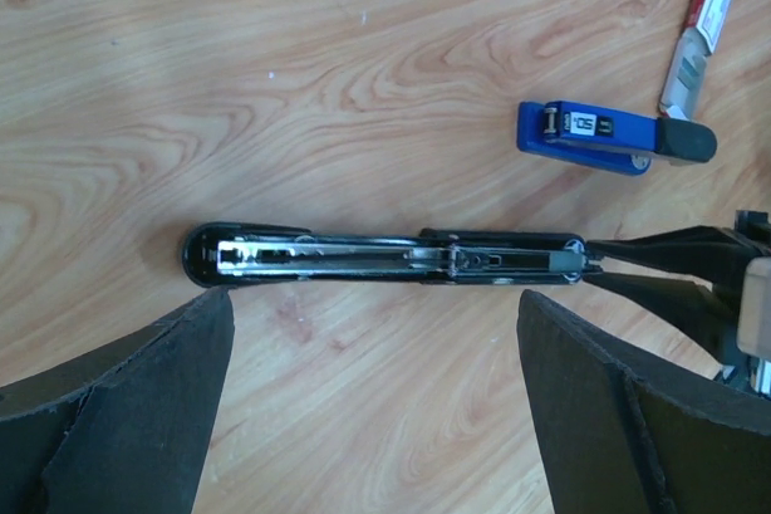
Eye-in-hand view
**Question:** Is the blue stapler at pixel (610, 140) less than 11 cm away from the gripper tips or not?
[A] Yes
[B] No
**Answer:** B

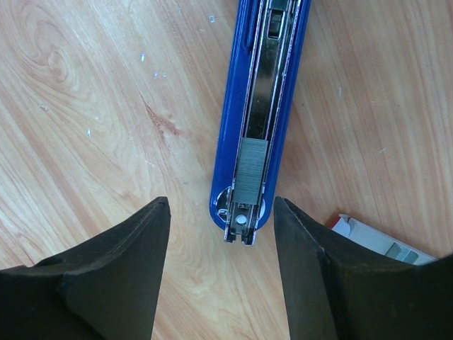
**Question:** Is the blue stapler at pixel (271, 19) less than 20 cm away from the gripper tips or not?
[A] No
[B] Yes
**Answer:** B

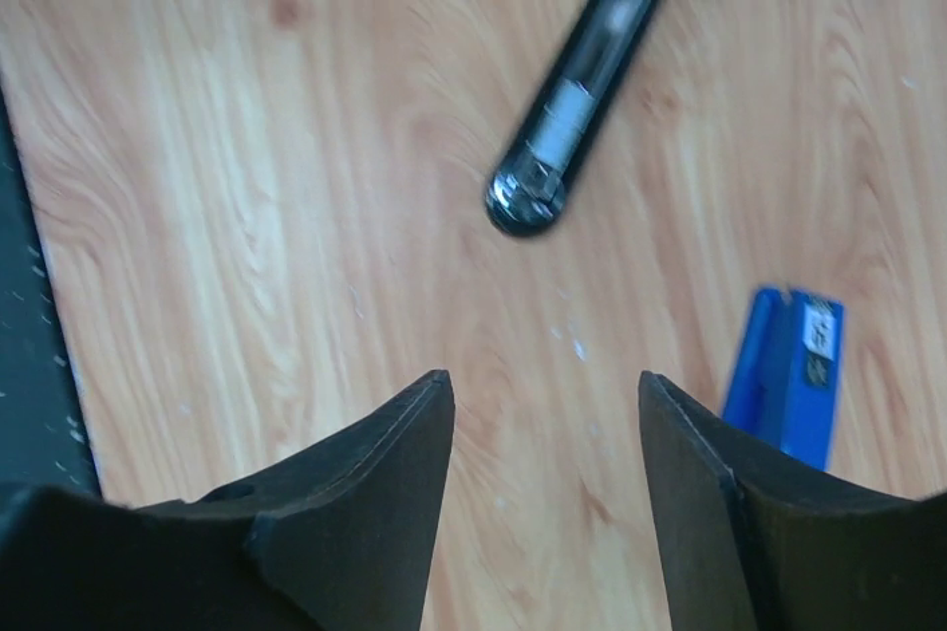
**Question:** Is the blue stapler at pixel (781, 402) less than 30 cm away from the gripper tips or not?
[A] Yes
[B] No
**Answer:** A

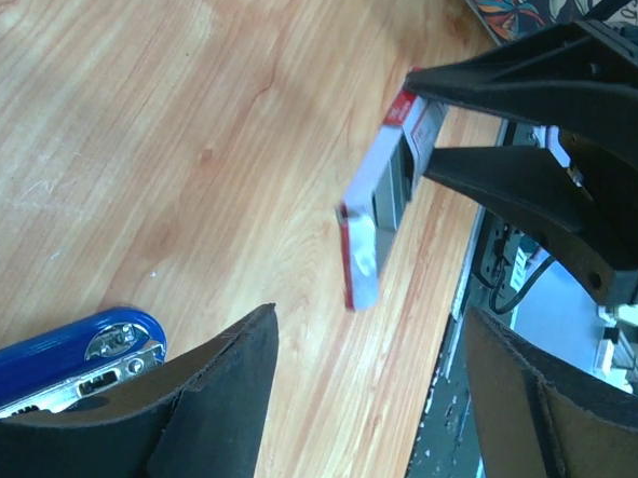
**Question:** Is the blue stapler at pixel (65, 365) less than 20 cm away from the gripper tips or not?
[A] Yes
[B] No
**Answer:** A

